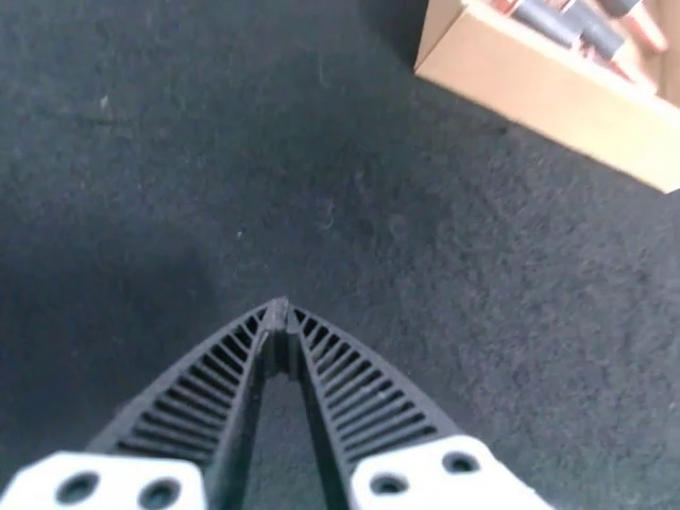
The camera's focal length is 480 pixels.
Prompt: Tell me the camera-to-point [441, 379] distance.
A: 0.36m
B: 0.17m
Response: B

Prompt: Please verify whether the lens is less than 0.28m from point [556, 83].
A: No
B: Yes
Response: B

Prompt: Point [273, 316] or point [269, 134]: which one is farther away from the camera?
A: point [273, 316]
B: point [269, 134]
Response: B

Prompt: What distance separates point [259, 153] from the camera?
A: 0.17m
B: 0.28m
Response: A

